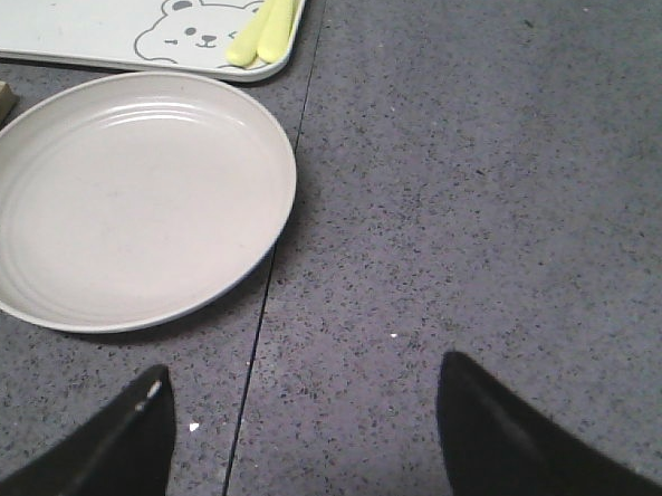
[request] Say someone nudges the bear drawing at pixel (194,32) straight toward the middle of the picture. Would it slide left or right?
[reply] right
[request] One statement says the plate at pixel (132,196) is right of the image centre; another says it is left. Which should be accepted, the second or the first?
[reply] the second
[request] In the camera image, which side of the bear drawing at pixel (194,32), right or left, is the one nearer the gripper?
[reply] right
